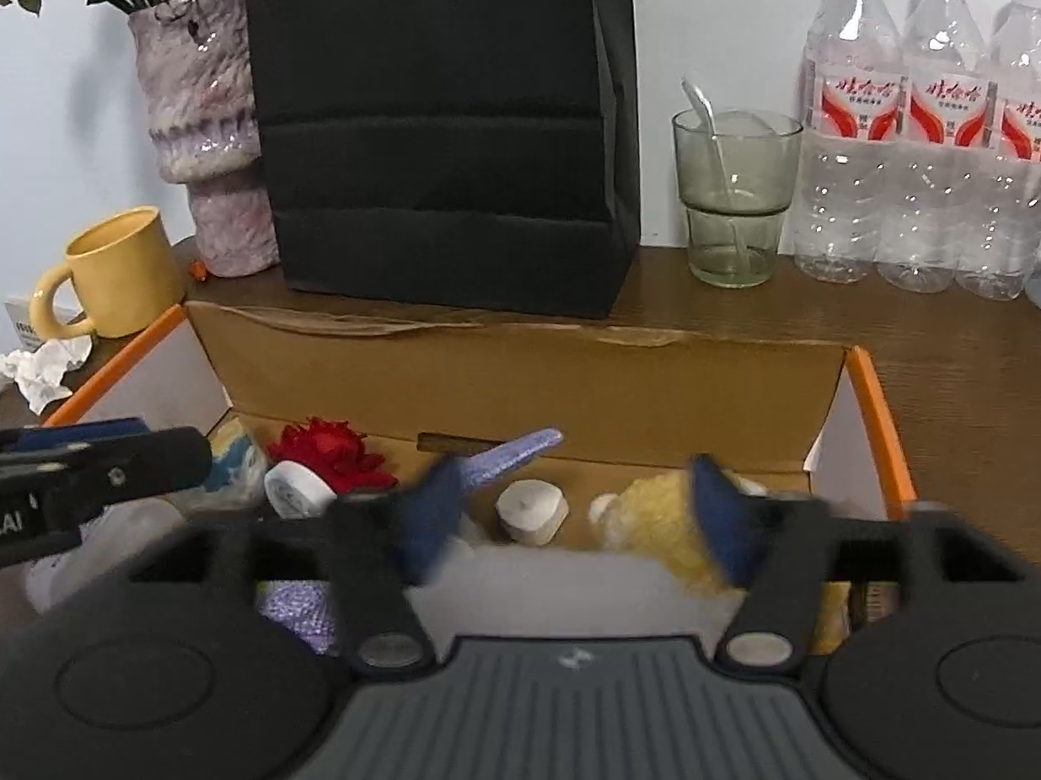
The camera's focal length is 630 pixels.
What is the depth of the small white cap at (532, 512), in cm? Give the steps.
Physical span ≈ 2.8 cm
Edges: (499, 496), (560, 526)
Span in the image = √((560 - 499)² + (526 - 496)²) = 68 px
Depth = focal length × physical span / span in the image = 630 × 2.8 / 68 = 25.9 cm
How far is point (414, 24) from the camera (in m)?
0.335
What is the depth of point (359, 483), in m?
0.239
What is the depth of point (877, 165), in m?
0.368
